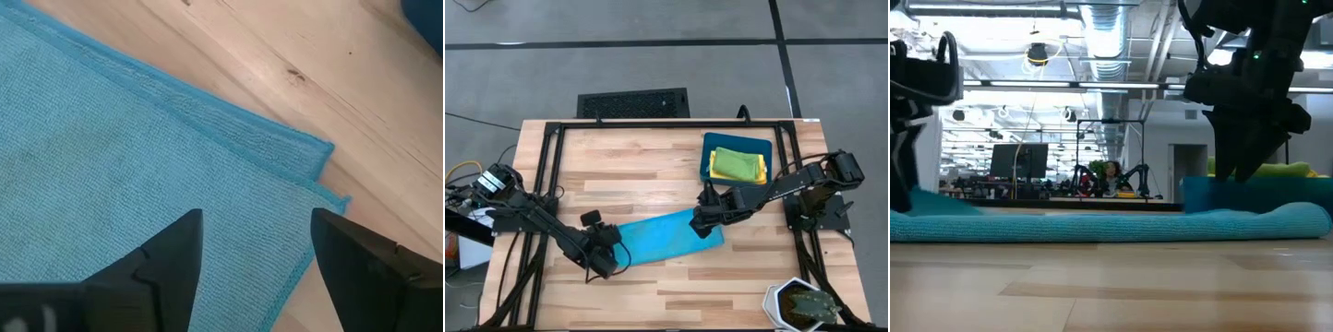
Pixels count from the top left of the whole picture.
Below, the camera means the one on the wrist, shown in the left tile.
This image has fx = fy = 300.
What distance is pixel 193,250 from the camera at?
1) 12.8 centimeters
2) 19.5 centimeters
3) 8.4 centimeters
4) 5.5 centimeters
3

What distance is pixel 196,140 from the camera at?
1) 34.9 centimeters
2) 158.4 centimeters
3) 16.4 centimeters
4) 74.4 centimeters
3

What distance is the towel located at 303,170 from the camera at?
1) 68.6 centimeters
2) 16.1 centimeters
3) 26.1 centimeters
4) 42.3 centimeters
2

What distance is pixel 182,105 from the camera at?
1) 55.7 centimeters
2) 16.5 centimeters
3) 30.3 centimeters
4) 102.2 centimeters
2

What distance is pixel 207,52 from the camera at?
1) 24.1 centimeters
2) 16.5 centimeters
2

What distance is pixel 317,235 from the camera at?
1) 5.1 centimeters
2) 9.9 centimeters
2

